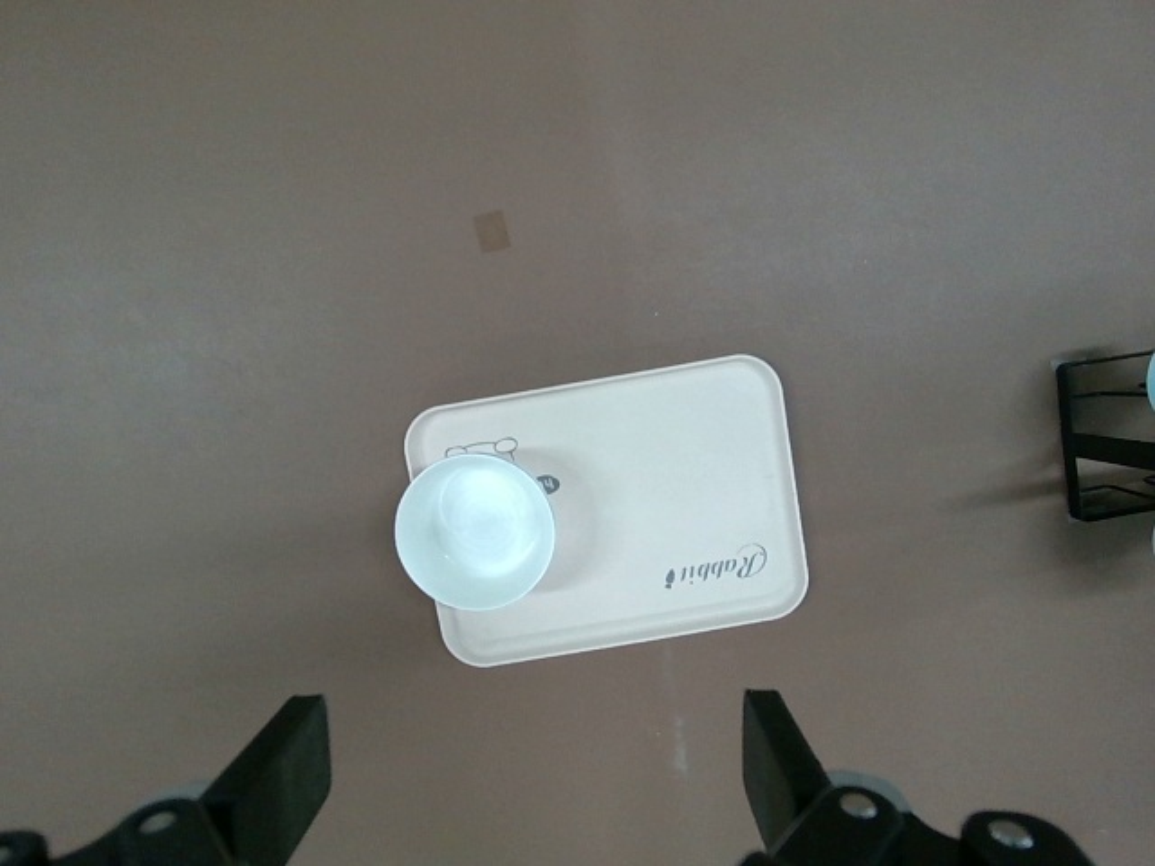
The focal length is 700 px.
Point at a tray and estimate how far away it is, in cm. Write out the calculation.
Location: (663, 468)
Opposite edges: (586, 382), (631, 640)
Size in the image = √((631 - 586)² + (640 - 382)²) = 262 px
Real size ≈ 21.8 cm
Depth = focal length × real size / size in the image = 700 × 21.8 / 262 = 58.2 cm
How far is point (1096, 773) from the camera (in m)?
0.597
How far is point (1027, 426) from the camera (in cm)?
56.7
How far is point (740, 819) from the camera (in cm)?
60.4
